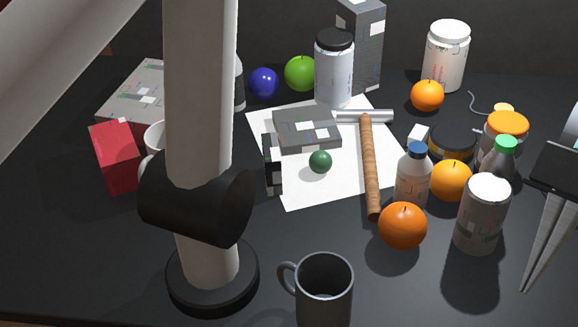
proximity winner the can seen at column 482, row 214 vs the block seen at column 418, row 133 = The can.
the spot at pixel column 570, row 134 z distance from camera = 85.9 cm.
more distant of the spot at pixel column 44, row 278 / the ball seen at column 263, row 83 = The ball seen at column 263, row 83.
less depth (the spot at pixel column 521, row 212 vs the spot at pixel column 275, row 68) = The spot at pixel column 521, row 212.
depth at the spot at pixel column 341, row 26 = 111.2 cm.
the spot at pixel column 300, row 97 distance from viewpoint = 118.0 cm.
